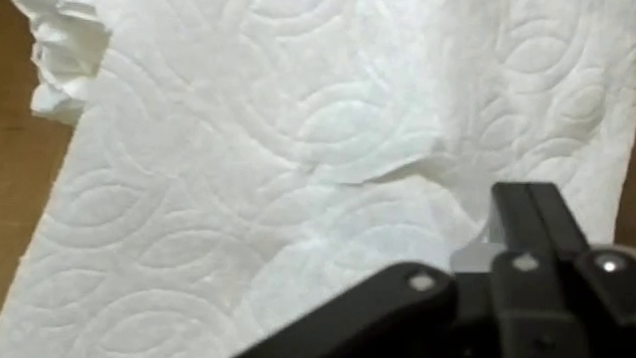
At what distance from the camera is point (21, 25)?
0.272 meters

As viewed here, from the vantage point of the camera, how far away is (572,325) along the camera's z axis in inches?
3.91

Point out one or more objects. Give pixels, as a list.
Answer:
- paper towel (301, 53)

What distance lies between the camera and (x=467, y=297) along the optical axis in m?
0.125

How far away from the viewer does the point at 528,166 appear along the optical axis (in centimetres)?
18.1

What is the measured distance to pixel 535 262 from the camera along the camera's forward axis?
0.410 feet

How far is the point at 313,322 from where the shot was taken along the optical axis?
11.1 cm

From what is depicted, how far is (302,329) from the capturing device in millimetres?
109
